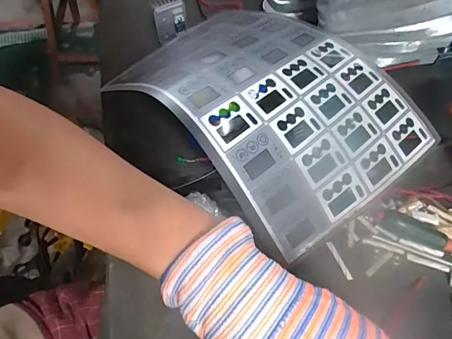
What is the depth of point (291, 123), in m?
0.283
